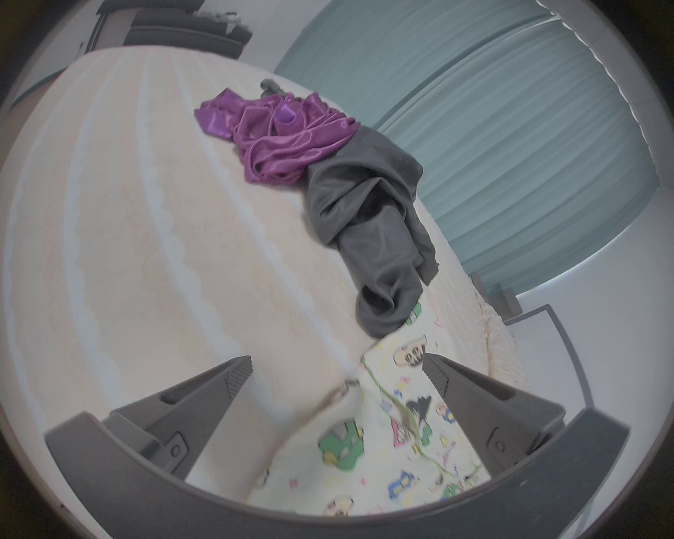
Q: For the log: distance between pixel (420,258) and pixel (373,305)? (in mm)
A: 178 mm.
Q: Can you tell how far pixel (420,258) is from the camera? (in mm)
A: 319 mm.
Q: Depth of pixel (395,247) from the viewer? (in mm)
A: 214 mm.
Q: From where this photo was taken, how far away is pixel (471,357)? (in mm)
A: 419 mm.
